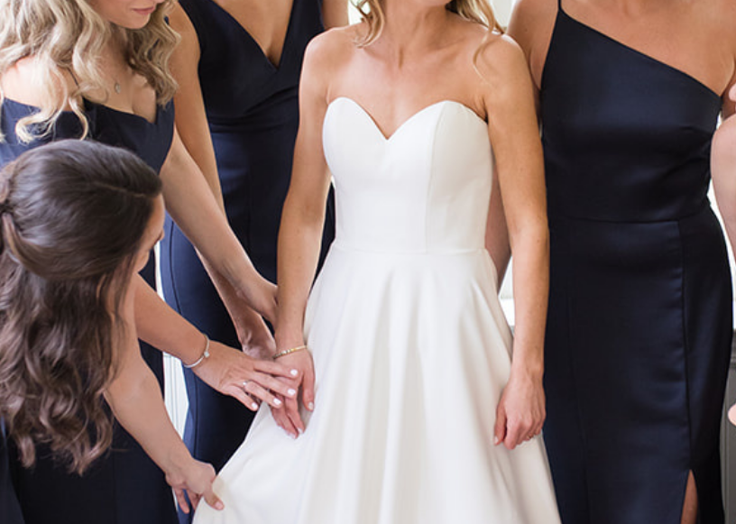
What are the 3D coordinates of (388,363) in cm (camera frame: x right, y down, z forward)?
(4, 18, 253)

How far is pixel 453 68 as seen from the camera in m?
2.53

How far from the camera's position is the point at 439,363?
250 cm

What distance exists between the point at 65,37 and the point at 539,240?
873 millimetres

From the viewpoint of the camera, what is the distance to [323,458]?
8.23 feet

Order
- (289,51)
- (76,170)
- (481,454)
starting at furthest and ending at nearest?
1. (289,51)
2. (481,454)
3. (76,170)

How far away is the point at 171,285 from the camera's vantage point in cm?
311

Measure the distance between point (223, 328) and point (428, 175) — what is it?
0.77 metres

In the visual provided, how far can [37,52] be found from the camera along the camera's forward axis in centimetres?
243

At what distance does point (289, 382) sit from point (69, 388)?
0.54 m

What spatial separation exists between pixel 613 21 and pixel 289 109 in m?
0.76

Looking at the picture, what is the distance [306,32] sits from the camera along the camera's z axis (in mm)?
3082

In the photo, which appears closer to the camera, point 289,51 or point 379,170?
point 379,170

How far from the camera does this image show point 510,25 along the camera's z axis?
9.24 feet

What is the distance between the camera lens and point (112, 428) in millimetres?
2452

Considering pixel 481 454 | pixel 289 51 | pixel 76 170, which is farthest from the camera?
pixel 289 51

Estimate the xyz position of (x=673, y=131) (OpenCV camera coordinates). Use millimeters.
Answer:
(575, -247, 2667)

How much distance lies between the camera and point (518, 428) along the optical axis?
2484mm

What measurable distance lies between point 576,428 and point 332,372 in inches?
21.8

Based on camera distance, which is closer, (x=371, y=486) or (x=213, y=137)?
(x=371, y=486)

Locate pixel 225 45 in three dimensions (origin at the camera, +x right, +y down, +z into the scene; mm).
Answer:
(-292, -445, 2978)

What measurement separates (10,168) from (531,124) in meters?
0.92

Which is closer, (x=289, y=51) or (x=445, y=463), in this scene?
(x=445, y=463)
